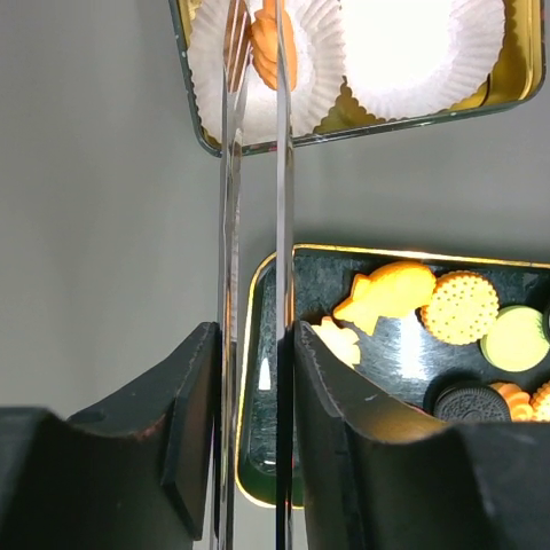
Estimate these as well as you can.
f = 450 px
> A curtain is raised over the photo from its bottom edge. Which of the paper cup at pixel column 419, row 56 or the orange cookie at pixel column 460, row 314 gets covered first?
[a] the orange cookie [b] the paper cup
[a] the orange cookie
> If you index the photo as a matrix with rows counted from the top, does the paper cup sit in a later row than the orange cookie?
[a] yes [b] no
[b] no
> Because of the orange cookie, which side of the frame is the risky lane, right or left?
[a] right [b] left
[a] right
